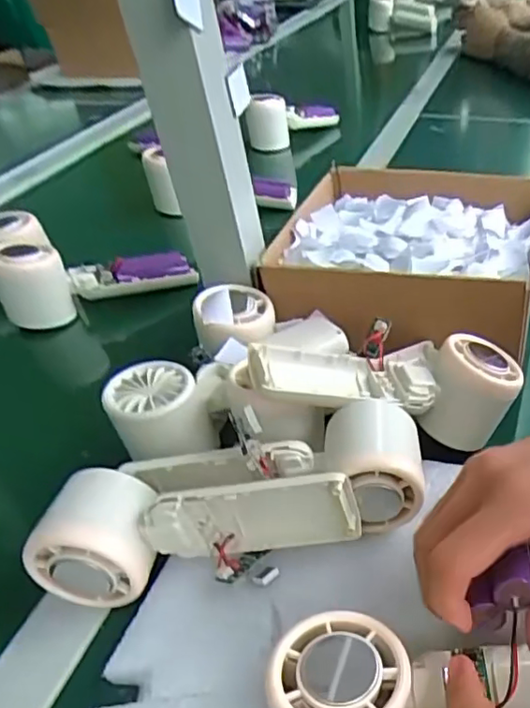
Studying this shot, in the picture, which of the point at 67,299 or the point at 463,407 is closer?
the point at 463,407

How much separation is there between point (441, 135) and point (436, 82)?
269mm

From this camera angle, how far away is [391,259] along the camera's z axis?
459 millimetres

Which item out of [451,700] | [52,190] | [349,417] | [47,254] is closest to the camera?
[451,700]

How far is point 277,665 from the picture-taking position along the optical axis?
19.8 centimetres

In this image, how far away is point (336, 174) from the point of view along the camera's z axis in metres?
0.61

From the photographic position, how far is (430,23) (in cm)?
168.3

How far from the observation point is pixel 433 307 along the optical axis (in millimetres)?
427

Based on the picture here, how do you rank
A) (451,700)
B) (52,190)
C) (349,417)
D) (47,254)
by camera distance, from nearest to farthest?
(451,700), (349,417), (47,254), (52,190)

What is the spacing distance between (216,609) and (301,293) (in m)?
0.25

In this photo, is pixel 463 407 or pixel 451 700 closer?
pixel 451 700

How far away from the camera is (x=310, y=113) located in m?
1.04

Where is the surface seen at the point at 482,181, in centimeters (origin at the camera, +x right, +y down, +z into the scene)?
(20.3, -14.8, 56.7)

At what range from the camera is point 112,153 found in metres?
1.02

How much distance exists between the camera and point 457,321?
42.6 cm

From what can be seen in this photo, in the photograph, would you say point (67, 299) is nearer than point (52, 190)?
Yes

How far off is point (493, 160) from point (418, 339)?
737 millimetres

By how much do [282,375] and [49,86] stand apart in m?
1.19

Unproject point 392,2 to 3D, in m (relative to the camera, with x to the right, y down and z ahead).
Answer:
(0.352, -0.794, 1.727)

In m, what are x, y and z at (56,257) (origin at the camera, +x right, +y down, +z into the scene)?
(-0.165, -0.062, 0.608)

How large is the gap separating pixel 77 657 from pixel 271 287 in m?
0.28

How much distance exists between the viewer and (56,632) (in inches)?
12.07

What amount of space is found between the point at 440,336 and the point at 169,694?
30.9cm
